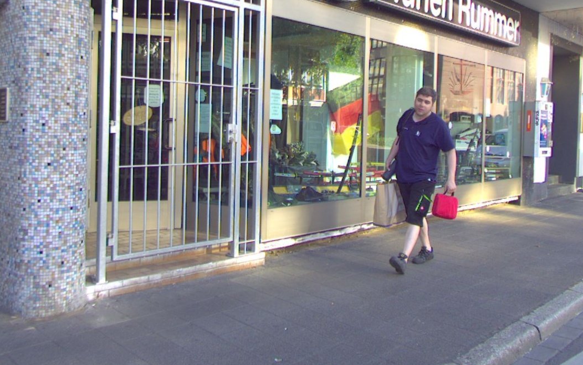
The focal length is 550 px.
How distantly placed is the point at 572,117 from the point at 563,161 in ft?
3.34

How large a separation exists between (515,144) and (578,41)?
3.83 metres

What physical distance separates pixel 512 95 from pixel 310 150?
5173mm

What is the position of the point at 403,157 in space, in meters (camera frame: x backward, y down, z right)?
(-5.83, -0.26, 1.15)

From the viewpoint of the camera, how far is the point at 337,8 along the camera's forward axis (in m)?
6.23

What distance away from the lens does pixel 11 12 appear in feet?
12.4

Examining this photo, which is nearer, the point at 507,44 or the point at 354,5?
the point at 354,5

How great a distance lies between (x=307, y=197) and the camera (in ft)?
21.9

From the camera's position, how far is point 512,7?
930 cm

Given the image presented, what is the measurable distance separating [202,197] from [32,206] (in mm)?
2328

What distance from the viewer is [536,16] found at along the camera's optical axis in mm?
10928

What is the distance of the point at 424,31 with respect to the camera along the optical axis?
7722mm

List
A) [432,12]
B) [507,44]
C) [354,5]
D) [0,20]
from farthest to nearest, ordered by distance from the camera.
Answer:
[507,44] > [432,12] > [354,5] > [0,20]

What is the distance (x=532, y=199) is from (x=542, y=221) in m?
2.27

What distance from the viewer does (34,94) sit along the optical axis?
12.0 ft

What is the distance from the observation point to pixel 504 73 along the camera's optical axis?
1108 centimetres

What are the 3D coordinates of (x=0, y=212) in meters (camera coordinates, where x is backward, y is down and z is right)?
(-4.03, 0.22, -2.20)

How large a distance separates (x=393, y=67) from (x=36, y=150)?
19.3ft

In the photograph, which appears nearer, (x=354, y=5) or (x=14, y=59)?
(x=14, y=59)

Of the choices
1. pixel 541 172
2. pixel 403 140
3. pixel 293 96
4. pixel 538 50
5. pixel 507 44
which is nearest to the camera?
pixel 403 140

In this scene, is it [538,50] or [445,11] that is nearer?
[445,11]

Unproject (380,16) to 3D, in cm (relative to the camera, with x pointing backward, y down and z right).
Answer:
(-685, -200, 110)

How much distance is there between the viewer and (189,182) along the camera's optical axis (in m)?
5.89
